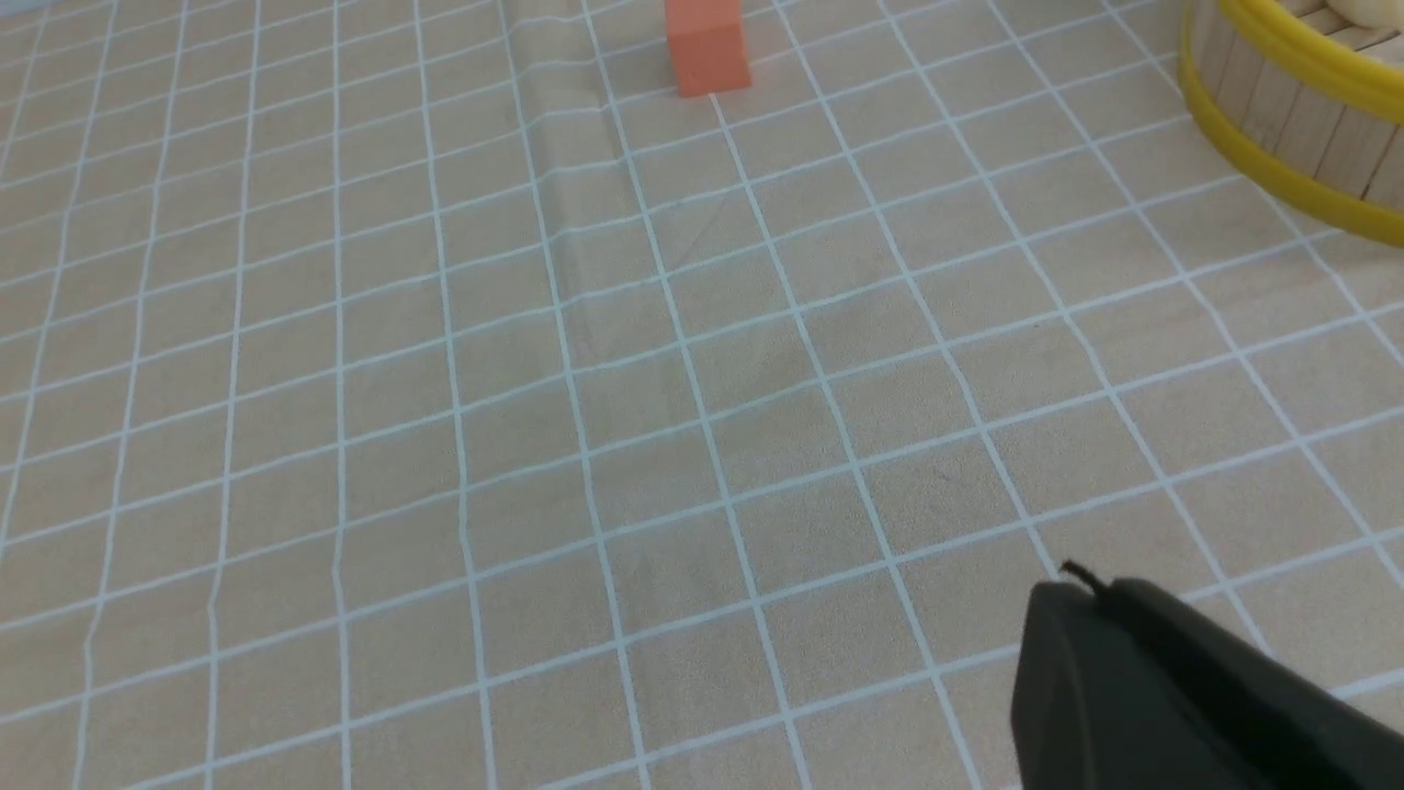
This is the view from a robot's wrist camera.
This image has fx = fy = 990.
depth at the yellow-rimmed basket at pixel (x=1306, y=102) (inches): 14
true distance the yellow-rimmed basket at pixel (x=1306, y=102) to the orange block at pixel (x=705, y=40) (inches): 10
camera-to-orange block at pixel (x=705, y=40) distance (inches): 18
